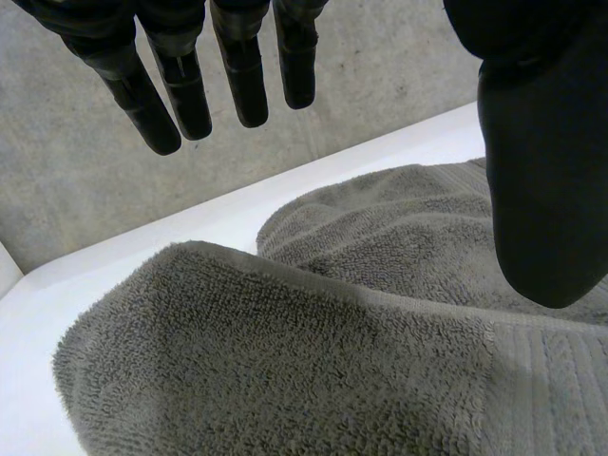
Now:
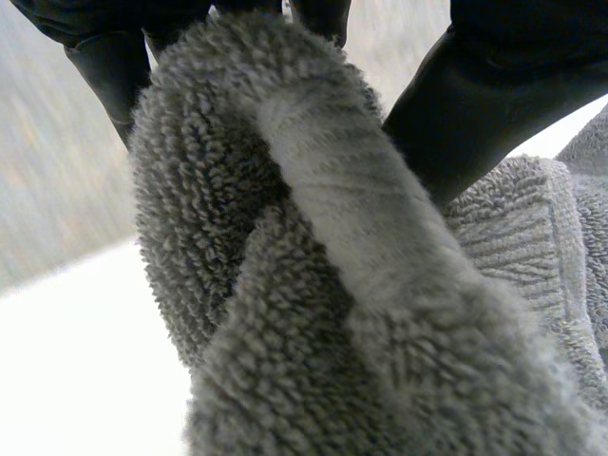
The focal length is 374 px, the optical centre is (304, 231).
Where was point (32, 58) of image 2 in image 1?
[140, 41]
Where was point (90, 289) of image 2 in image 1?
[172, 226]
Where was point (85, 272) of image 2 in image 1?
[170, 216]
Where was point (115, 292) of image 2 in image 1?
[189, 228]
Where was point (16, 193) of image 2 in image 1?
[124, 148]
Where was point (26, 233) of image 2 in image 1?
[129, 180]
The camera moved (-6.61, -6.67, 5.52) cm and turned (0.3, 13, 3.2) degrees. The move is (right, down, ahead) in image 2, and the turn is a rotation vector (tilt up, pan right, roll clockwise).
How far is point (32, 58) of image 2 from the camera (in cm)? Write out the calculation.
In image 1: (140, 41)
Lens distortion: small
With the camera's turn undone = (140, 41) rotated by (-0.3, -13, -3.2) degrees = (14, 29)
Shift in y = 29 - 58 = -29 px
Pixels from centre = 29 - 231 = -202 px
Depth = (focal length * move down - pixels from centre * move ahead) / shift = (374 * (-6.67) - (-202) * 5.52) / (-29) = (-2494.58 - (-1115.04)) / (-29) = -1379.54 / (-29) = 47.6 cm
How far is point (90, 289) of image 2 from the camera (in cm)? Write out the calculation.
In image 1: (172, 226)
Lens distortion: small
With the camera's turn undone = (172, 226) rotated by (-0.3, -13, -3.2) degrees = (66, 238)
Shift in y = 238 - 289 = -51 px
Pixels from centre = 238 - 231 = 7 px
Depth = (focal length * move down - pixels from centre * move ahead) / shift = (374 * (-6.67) - 7 * 5.52) / (-51) = (-2494.58 - 38.64) / (-51) = -2533.22 / (-51) = 49.7 cm
